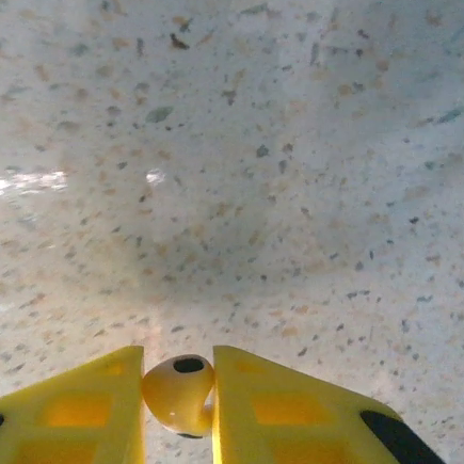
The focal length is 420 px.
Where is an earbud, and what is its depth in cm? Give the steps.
Position in the image: (178, 384)
Endpoints: (178, 356), (178, 432)
Apparent size = 432 − 356 = 76 px
Real size ≈ 1.6 cm
Distance = focal length × real size / apparent size = 420 × 1.6 / 76 = 8.8 cm
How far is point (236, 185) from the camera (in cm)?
8.3
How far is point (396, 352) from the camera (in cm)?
11.6
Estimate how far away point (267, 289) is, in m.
0.100
